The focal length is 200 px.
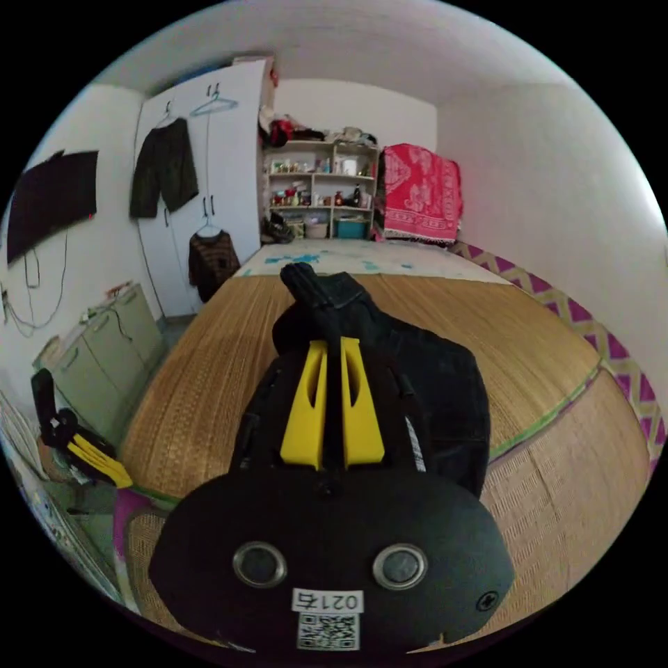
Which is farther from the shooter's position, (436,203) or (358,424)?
(436,203)

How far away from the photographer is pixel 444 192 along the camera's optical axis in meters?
1.746

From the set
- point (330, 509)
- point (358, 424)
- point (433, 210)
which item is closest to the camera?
point (330, 509)

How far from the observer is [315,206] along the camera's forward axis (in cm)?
197.2

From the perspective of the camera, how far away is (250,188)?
1.435 metres

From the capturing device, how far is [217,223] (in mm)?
1573

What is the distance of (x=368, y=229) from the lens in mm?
2247

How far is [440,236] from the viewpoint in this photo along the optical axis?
2020 mm

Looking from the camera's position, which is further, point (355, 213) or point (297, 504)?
point (355, 213)

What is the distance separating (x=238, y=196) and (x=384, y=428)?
2.209m

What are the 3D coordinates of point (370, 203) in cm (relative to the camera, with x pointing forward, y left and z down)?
(204.8, -41.6, -166.7)

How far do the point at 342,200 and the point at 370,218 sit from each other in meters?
0.423

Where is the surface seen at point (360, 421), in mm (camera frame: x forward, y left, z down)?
(70, -9, 31)

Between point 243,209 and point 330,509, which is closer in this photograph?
point 330,509

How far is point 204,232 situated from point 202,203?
1.012ft

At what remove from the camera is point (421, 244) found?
6.839 feet

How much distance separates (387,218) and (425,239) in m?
0.538

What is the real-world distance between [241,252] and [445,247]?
2.431 metres

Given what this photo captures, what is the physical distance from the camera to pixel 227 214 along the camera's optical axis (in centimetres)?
154.5

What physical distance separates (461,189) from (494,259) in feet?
3.408

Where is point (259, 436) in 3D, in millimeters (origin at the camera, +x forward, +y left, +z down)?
(64, 28, 35)

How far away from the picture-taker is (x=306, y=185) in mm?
1933

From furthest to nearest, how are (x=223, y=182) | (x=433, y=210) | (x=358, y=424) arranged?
1. (x=433, y=210)
2. (x=223, y=182)
3. (x=358, y=424)
